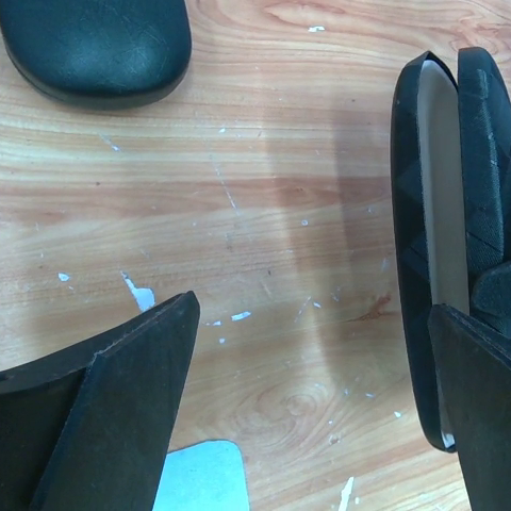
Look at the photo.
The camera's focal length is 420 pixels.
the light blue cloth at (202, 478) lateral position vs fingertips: left by 4.4 cm
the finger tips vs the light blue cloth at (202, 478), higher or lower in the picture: higher
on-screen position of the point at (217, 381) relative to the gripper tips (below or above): below
